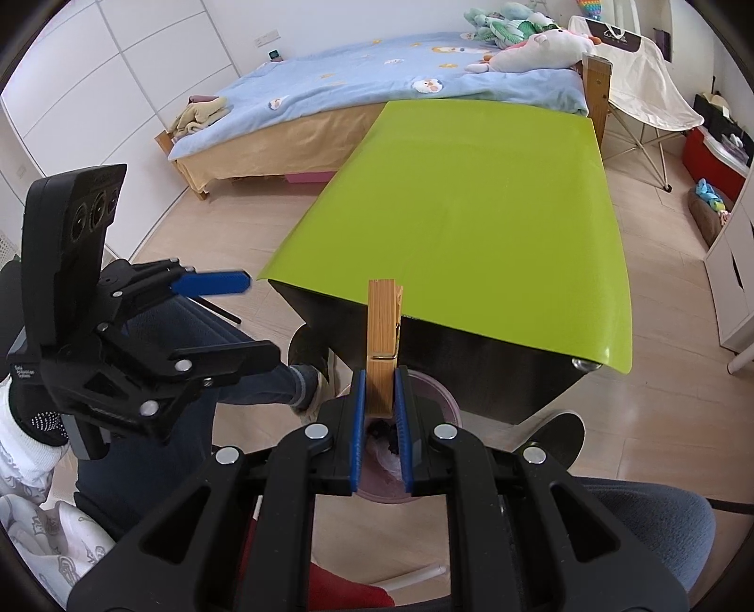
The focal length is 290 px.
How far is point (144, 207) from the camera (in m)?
1.47
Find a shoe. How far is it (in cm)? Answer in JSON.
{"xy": [561, 434], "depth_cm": 44.3}
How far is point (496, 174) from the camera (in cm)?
36.9
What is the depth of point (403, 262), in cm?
32.2
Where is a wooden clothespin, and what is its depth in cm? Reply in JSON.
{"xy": [383, 304], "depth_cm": 12.4}
